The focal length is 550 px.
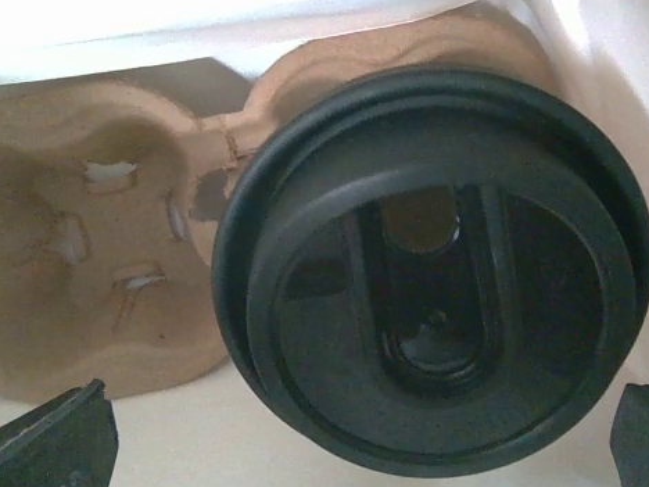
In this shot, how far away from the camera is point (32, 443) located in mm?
76

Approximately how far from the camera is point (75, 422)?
0.09 meters

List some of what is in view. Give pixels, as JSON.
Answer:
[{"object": "takeout coffee", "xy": [430, 271]}, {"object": "cardboard cup carrier", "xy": [56, 250]}]

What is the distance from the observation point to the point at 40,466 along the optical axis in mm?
78

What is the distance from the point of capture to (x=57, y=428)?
8.1cm
